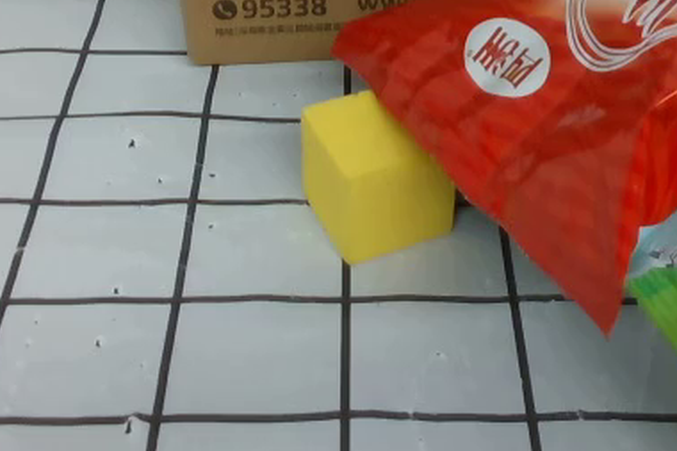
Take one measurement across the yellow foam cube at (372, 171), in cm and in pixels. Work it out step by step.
Real size ≈ 5.0 cm
Endpoints: (347, 95), (398, 248)
Size in pixels = √((398 - 347)² + (248 - 95)²) = 161 px
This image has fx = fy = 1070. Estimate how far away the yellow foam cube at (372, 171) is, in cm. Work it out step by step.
Distance = focal length · real size / size in pixels = 1070 · 5.0 / 161 = 33.2 cm
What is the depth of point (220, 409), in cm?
28.9
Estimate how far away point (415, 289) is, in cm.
32.2
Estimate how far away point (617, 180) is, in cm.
23.2
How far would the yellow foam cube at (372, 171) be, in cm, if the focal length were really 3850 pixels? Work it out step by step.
Distance = focal length · real size / size in pixels = 3850 · 5.0 / 161 = 119.6 cm
